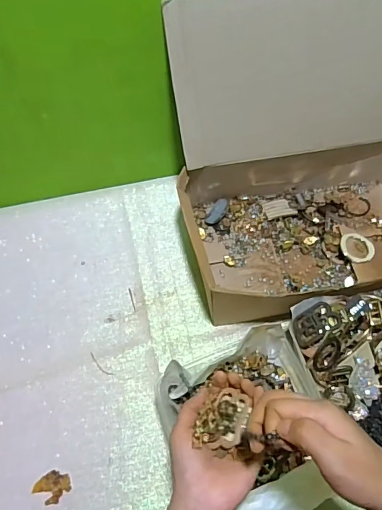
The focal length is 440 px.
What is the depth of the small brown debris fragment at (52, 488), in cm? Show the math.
Edge pixels: (44, 502), (70, 477)
Actual size ≈ 4.1 cm
Apparent size = sqrt((70 - 44)^2 + (502 - 477)^2) = 36 px
Depth = focal length * actual size / apparent size = 440 * 4.1 / 36 = 50.1 cm
